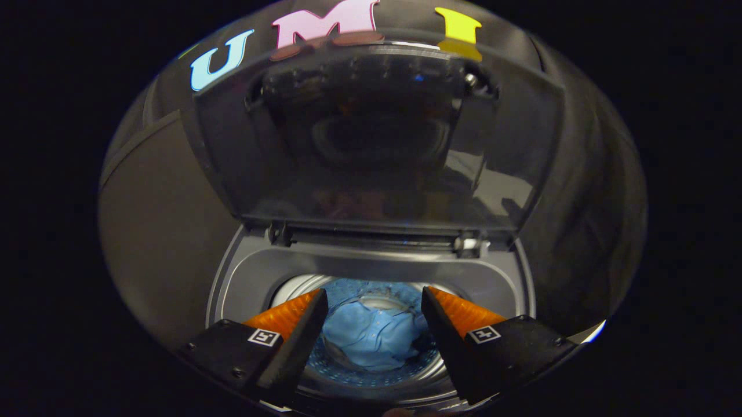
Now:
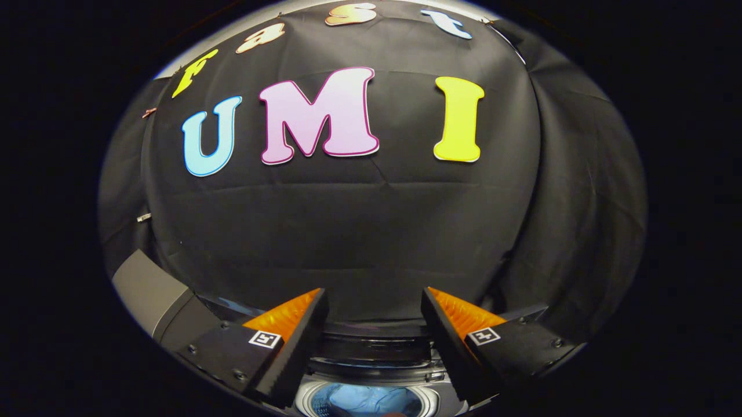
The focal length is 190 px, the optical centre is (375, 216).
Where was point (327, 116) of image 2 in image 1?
[336, 23]
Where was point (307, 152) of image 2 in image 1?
[315, 45]
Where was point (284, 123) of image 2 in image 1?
[295, 32]
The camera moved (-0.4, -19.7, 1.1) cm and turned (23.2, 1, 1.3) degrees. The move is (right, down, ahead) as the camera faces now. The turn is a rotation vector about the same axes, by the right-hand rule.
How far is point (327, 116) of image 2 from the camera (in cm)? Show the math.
Match in image 1: (336, 23)
Lens distortion: too large to triangulate
Depth ≈ 43.1 cm
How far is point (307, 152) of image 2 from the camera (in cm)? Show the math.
Match in image 1: (315, 45)
Lens distortion: too large to triangulate
Depth ≈ 47.6 cm
